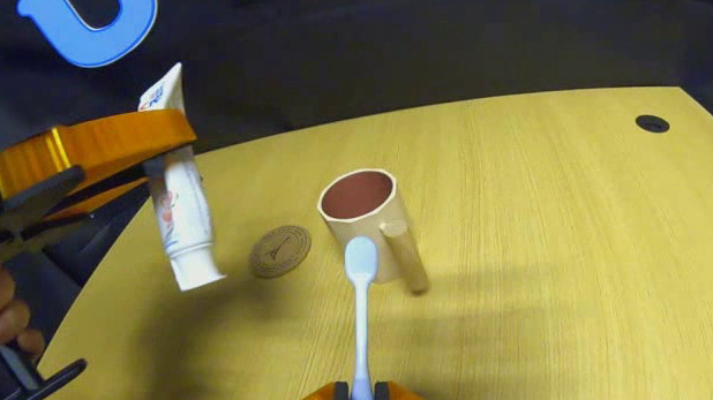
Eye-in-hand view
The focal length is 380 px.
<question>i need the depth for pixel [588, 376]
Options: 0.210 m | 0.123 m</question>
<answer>0.210 m</answer>
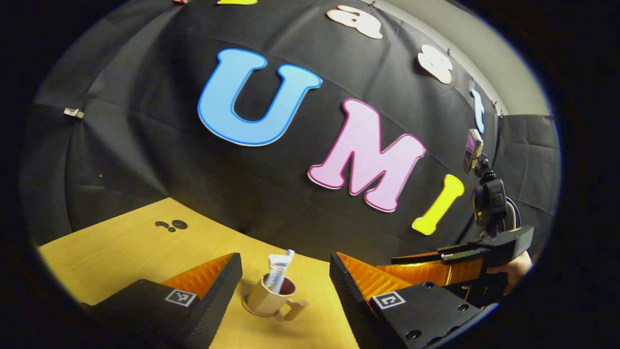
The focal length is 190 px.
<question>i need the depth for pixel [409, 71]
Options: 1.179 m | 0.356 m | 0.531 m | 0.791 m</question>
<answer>0.531 m</answer>
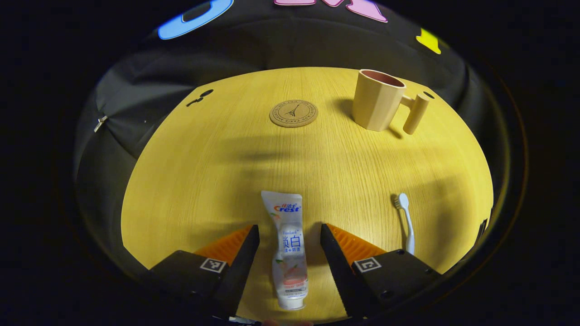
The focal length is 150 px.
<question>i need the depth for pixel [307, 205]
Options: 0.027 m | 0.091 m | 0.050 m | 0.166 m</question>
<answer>0.166 m</answer>
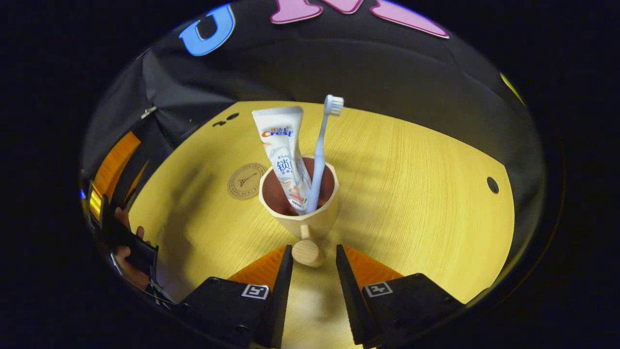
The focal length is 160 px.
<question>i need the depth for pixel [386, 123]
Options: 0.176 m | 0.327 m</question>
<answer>0.327 m</answer>
